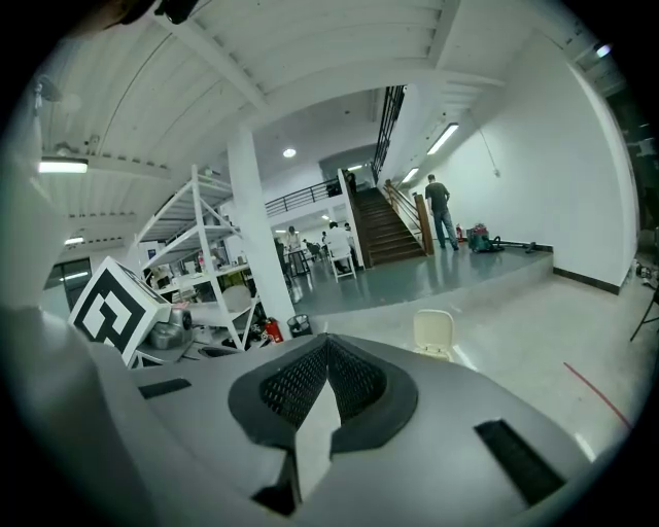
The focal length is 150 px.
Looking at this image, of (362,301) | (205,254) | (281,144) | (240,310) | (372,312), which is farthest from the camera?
(281,144)

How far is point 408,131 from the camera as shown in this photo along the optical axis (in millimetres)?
2360

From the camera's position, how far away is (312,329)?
1.665m

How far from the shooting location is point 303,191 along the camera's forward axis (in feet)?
23.656

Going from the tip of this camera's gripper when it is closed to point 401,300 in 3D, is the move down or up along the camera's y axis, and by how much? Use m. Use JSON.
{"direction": "down", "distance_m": 0.350}

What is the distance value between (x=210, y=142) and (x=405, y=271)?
3.445 metres

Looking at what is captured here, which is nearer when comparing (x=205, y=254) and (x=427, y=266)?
(x=205, y=254)

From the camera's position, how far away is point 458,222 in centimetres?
326.5

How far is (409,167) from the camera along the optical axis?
432.4 cm

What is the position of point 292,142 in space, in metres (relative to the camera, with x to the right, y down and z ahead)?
(-1.615, -5.134, 5.675)

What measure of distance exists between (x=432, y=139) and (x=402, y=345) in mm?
4316

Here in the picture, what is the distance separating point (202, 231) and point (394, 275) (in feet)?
8.087

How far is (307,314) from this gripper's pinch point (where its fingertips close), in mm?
1735

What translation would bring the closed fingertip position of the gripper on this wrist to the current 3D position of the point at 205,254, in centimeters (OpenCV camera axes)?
(-100.0, -10.5, 95.1)

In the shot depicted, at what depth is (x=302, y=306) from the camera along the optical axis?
201.3 centimetres

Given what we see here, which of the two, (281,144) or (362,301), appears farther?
(281,144)

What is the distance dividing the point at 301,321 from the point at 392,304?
96.5 centimetres

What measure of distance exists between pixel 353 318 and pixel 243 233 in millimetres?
1434

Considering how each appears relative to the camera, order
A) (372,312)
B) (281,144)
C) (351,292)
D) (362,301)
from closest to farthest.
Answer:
(372,312), (362,301), (351,292), (281,144)

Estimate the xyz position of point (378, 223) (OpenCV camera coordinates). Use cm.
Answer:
(142.9, -111.1, 444.5)

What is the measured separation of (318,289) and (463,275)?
2.139 meters

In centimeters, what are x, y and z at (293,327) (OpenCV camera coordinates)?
(-38.1, 70.1, 153.6)

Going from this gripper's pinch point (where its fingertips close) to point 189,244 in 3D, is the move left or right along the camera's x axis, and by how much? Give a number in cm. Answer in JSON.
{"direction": "left", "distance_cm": 150.6}

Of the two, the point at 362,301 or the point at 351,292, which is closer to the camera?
the point at 362,301

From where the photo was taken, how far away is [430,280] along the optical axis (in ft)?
5.716

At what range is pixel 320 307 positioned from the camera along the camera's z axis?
184.9cm

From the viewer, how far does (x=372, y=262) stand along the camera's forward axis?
10.881ft
